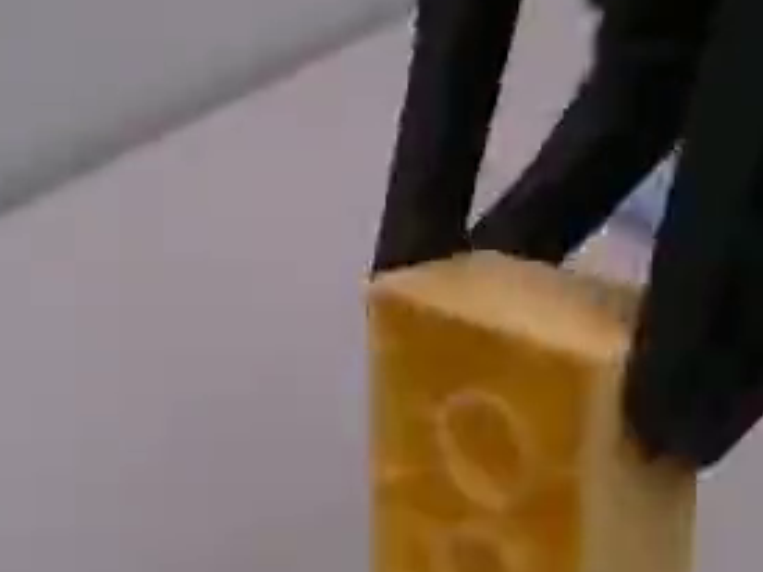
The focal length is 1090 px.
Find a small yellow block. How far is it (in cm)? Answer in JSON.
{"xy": [481, 556], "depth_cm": 11.3}
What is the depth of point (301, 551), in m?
0.40
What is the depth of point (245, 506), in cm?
41.3
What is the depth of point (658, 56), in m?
0.15
